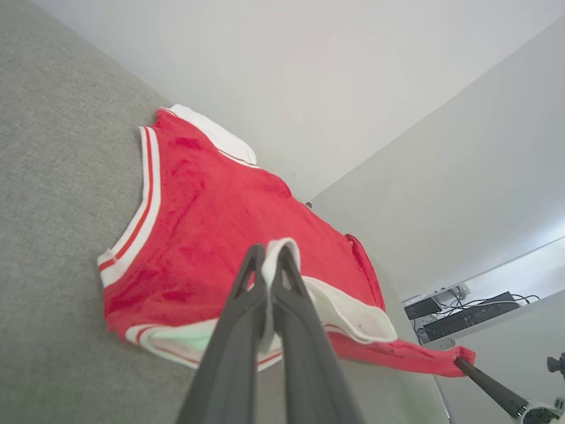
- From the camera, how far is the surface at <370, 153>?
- 70.3 centimetres
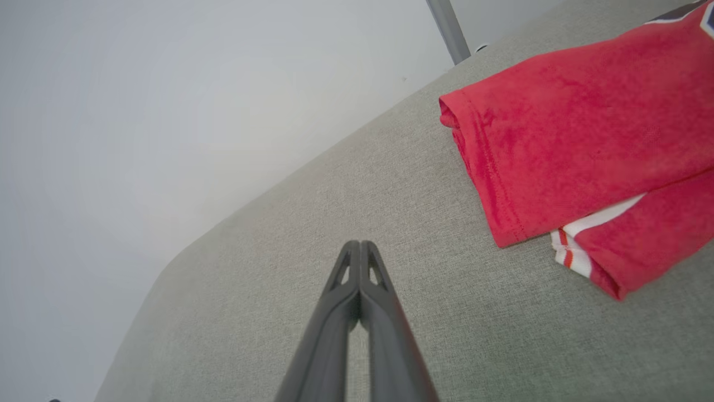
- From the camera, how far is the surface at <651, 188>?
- 14.7 centimetres
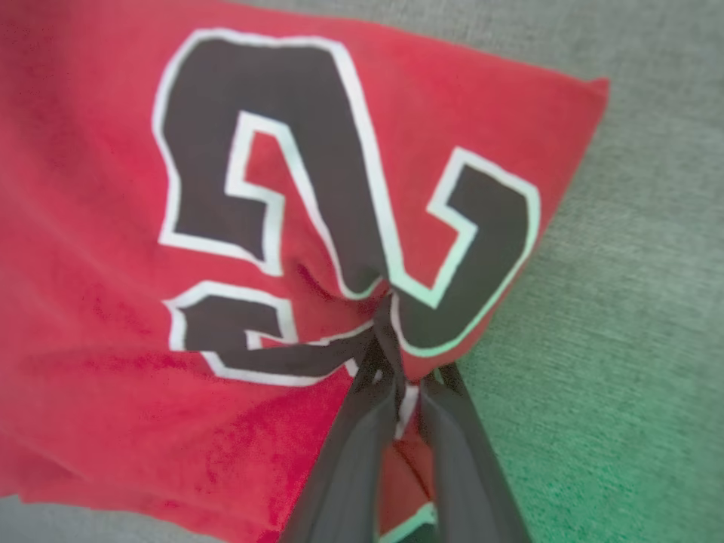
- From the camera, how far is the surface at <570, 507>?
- 8.7 centimetres
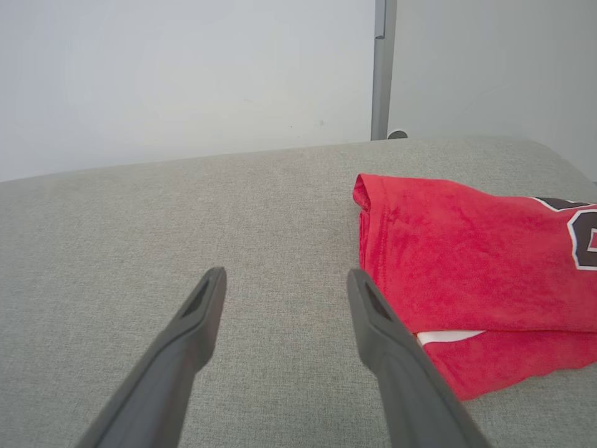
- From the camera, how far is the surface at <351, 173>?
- 39.2 centimetres
